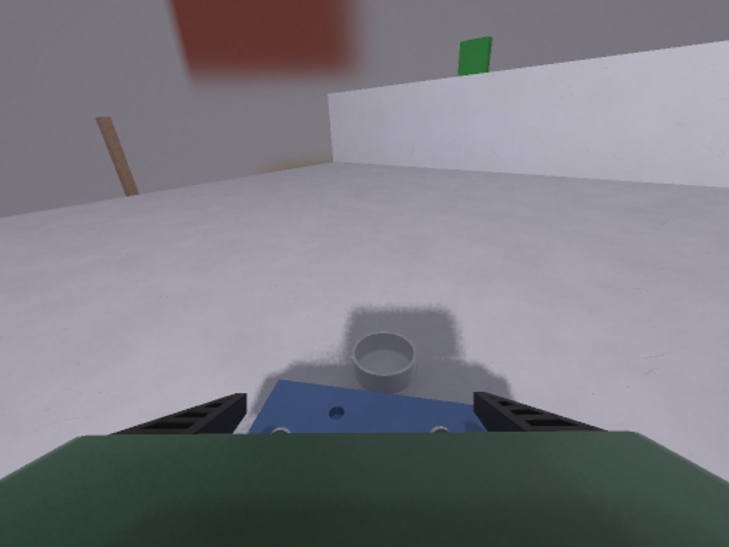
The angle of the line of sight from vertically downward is 63 degrees.
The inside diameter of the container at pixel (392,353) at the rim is 4 cm.
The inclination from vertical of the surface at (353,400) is 90 degrees.
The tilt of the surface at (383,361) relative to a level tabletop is 0 degrees.
